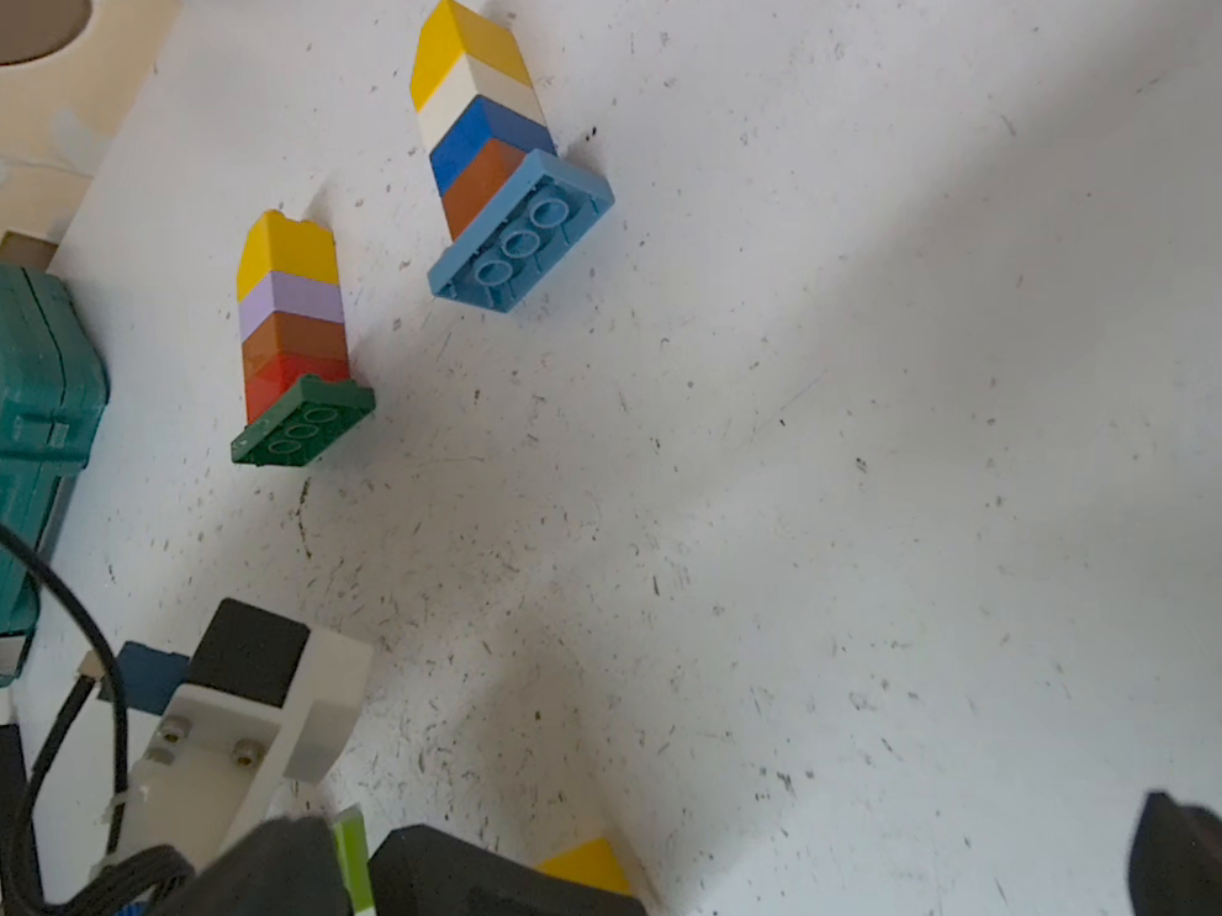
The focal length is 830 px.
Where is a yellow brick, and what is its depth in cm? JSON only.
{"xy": [458, 36], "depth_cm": 30.5}
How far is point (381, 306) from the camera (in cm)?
37.0
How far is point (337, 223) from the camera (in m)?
0.405
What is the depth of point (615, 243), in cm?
28.4
